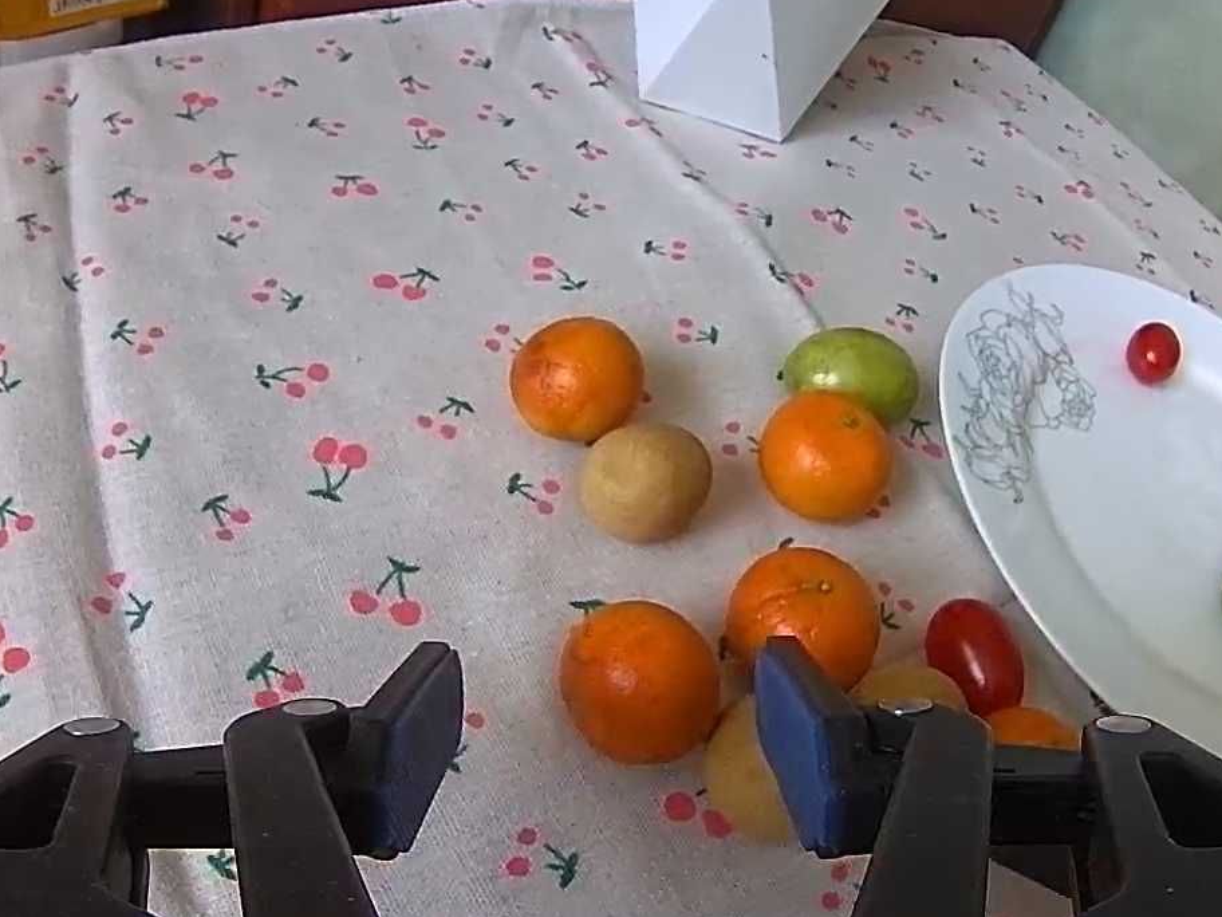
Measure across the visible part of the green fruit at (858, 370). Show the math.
Real size: about 3.6 cm
Edges: (793, 348), (920, 392)
Size in the image = sqrt((920 - 793)^2 + (392 - 348)^2) = 134 px
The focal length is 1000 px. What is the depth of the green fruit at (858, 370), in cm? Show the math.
Distance from the camera = focal length * real size / size in the image = 1000 * 3.6 / 134 = 26.9 cm
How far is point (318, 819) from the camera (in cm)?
7.8
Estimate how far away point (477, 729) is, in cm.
18.5
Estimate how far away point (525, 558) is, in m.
0.215
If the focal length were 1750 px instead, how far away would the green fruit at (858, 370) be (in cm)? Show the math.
Distance from the camera = focal length * real size / size in the image = 1750 * 3.6 / 134 = 47.0 cm
